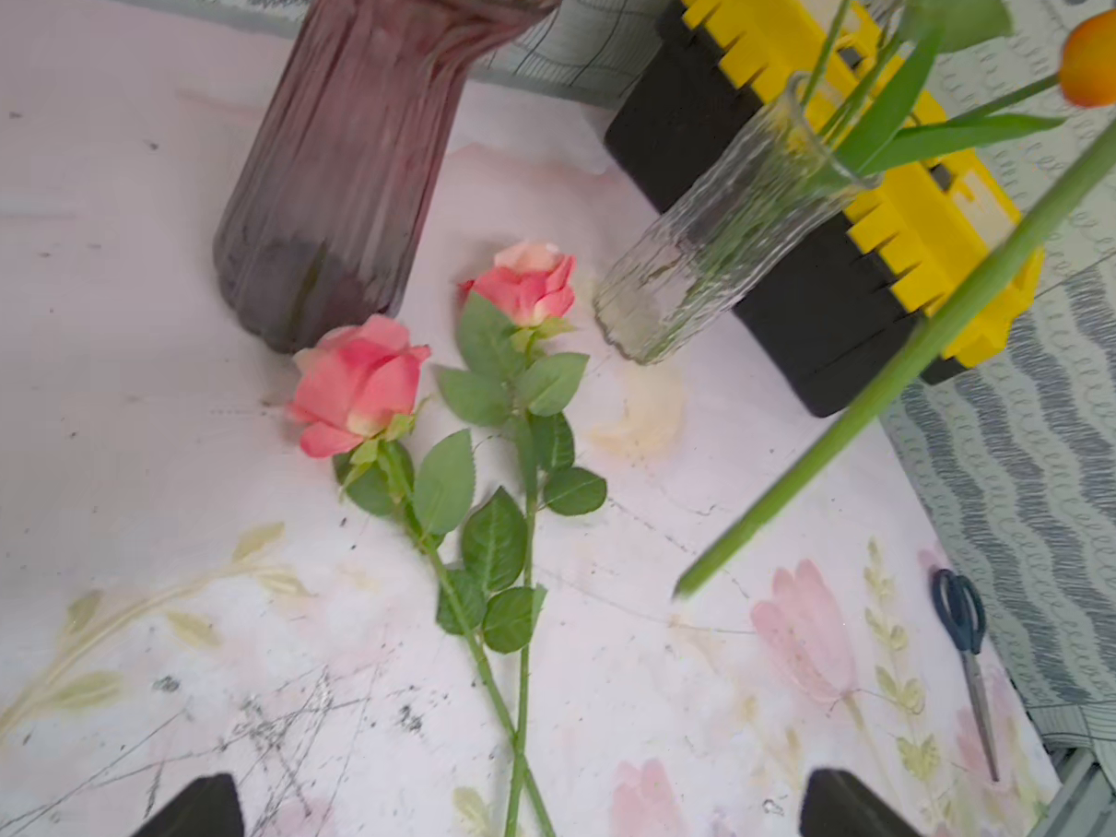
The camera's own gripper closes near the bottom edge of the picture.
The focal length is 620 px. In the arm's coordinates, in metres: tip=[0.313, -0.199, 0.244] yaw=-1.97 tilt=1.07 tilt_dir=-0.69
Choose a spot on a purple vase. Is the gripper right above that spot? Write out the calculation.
Purple vase: at (321, 229)
Where the gripper would land: (283, 834)
Gap right in the picture ~ -0.042 m (as if seen from straight overhead; perspective puts the point's pixel right of the landing spot)
Gap up in the picture ~ 0.218 m
Picture right, in the arm's axes = (cos(yaw), sin(yaw)) = (cos(-1.97), sin(-1.97)) = (-0.389, -0.921)
Picture up, in the arm's axes = (-sin(yaw), cos(yaw)) = (0.921, -0.389)
Move = gap right * picture right + gap up * picture up = -0.042 * (-0.389, -0.921) + 0.218 * (0.921, -0.389) = (0.217, -0.046) m
Target = tip + move = (0.313, -0.199) + (0.217, -0.046) = (0.530, -0.245) m
Length of the move = sqrt(0.217**2 + (-0.046)**2) = 0.222 m
Lined up (within 0.02 m)? 0.222 >= 0.02, so no
